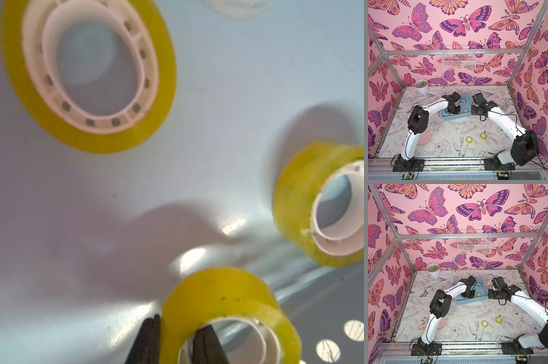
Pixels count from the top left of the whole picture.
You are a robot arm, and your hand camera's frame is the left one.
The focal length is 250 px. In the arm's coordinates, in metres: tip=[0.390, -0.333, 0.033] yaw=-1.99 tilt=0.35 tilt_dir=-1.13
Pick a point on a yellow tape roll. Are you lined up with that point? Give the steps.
Yellow tape roll: at (227, 293)
Spot straight below the gripper: (178, 333)
Offset right in the picture ≈ 0.013 m
Offset up in the picture ≈ 0.021 m
Picture right, in the arm's axes = (cos(yaw), sin(yaw)) = (cos(-1.99), sin(-1.99)) = (-0.407, -0.913)
Picture up, in the arm's axes = (-sin(yaw), cos(yaw)) = (0.913, -0.407)
Move = offset right × picture right + offset up × picture up = 0.013 × (-0.407, -0.913) + 0.021 × (0.913, -0.407) = (0.014, -0.020) m
Goal = tip + move = (0.390, -0.333) + (0.014, -0.020) = (0.404, -0.353) m
Length of the move = √(0.014² + (-0.020)²) = 0.024 m
Lined up (within 0.02 m)? 0.024 ≥ 0.02, so no
